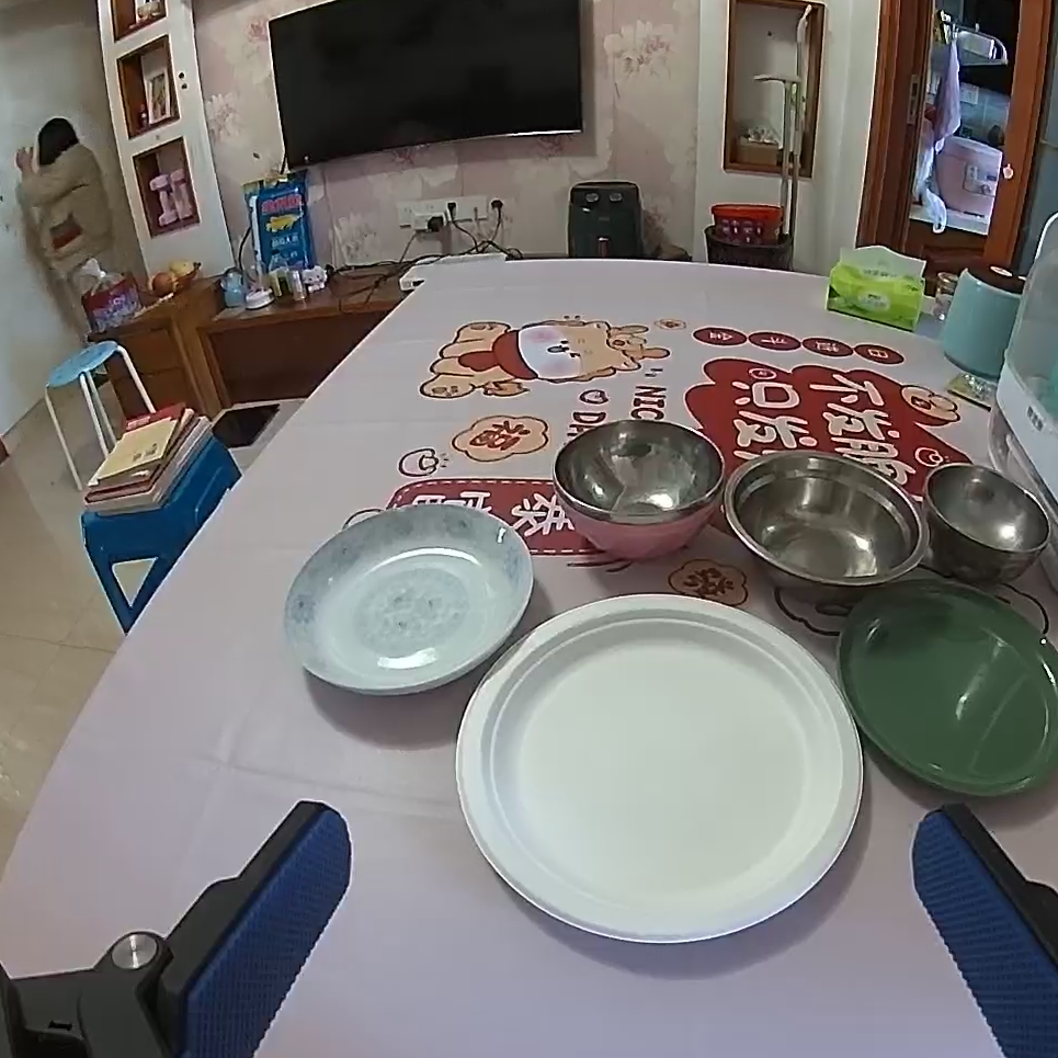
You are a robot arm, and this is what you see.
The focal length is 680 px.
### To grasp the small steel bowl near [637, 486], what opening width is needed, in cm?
Somewhere near 11.6 centimetres.

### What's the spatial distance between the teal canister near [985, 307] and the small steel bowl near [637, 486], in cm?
I'd say 55.4 centimetres.

